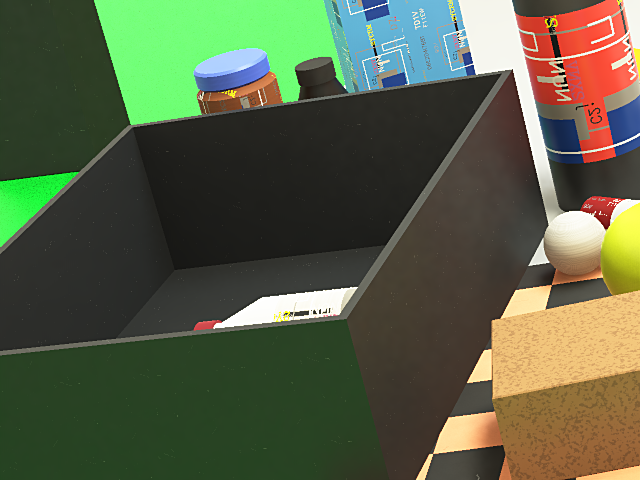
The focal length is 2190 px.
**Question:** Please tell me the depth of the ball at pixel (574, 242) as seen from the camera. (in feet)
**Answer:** Roughly 4.7 feet

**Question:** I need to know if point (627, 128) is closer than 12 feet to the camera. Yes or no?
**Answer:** Yes

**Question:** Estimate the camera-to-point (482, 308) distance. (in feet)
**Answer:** Roughly 4.6 feet

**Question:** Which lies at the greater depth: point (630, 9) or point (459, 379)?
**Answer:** Point (630, 9)

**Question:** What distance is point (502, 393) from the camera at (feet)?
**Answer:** Roughly 3.9 feet

